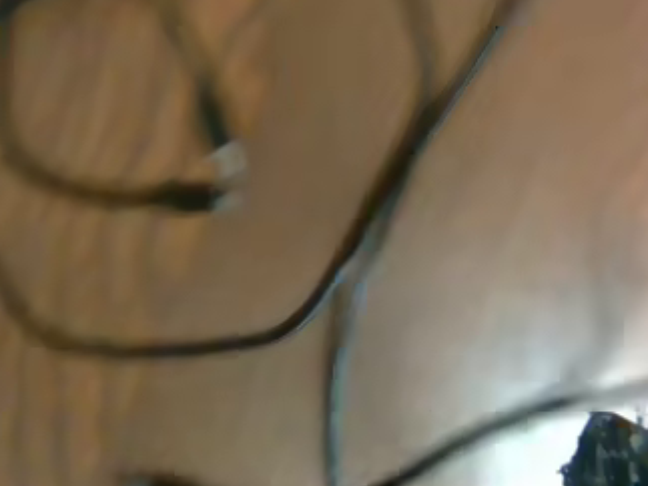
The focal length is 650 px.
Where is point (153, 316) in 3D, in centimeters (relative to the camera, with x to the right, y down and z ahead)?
(-7.9, 3.4, 29.4)

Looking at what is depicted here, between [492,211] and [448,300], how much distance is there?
0.137 ft

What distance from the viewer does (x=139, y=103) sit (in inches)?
11.13

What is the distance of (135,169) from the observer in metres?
0.286

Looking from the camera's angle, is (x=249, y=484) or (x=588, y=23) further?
(x=249, y=484)

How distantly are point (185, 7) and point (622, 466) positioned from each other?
0.251 metres

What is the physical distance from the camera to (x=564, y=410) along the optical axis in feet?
0.975

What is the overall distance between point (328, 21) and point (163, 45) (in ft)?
0.235

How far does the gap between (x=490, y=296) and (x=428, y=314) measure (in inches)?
1.07

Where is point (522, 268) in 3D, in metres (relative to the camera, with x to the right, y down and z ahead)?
(0.083, 0.011, 0.290)

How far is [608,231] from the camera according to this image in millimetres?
289

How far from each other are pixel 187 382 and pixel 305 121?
0.130 meters

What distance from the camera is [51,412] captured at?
299mm

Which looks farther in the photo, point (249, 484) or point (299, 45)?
point (249, 484)

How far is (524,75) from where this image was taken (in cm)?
28.1

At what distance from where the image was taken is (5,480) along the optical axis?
304mm

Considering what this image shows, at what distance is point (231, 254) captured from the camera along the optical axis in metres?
0.290

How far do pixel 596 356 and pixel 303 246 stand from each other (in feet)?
0.437

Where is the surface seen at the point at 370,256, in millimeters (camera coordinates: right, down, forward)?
(19, 6, 290)

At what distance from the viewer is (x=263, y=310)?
11.54 inches
